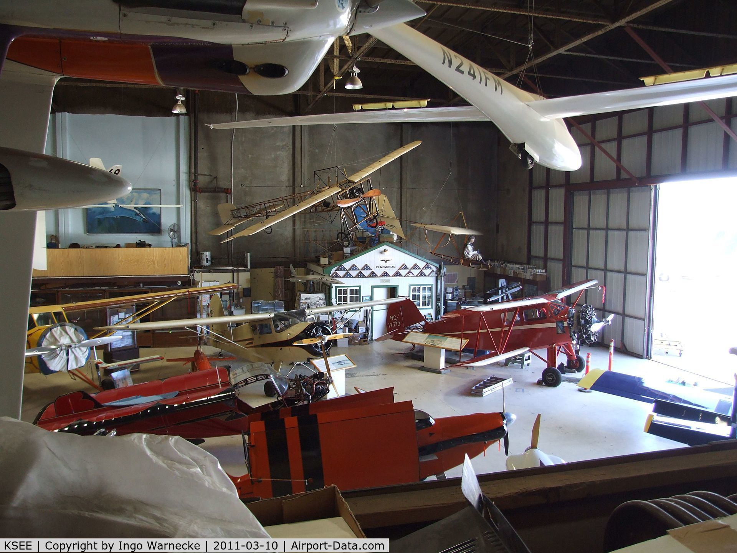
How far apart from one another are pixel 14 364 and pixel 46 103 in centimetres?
158

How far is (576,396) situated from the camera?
30.6ft

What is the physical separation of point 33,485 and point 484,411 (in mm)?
8349

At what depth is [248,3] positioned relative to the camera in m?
1.90

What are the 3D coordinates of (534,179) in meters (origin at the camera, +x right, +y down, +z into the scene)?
(6.74, -3.95, 17.95)

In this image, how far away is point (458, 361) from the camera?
37.6 feet

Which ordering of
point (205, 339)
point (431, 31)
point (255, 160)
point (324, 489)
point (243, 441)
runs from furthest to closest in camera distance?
point (255, 160)
point (431, 31)
point (205, 339)
point (243, 441)
point (324, 489)

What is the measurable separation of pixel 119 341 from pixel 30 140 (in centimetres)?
930

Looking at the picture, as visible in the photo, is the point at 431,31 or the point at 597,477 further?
the point at 431,31

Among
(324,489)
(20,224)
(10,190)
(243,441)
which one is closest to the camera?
(324,489)

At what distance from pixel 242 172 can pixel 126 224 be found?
15.2 ft

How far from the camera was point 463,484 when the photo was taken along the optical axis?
4.53 feet

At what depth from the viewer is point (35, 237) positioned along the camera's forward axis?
2820mm

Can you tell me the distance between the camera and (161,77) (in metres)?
2.61

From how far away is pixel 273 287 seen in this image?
55.2ft

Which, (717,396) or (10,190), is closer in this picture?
(10,190)

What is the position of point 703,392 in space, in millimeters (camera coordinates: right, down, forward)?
(4967, 1720, 6531)

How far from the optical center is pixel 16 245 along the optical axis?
8.86 ft

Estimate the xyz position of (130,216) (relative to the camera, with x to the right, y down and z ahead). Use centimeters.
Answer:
(-874, -219, 1617)

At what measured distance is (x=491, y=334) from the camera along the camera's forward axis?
10.1 metres

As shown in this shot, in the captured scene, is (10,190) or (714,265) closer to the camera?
(10,190)

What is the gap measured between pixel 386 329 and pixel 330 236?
256 inches

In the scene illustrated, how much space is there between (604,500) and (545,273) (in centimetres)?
1596
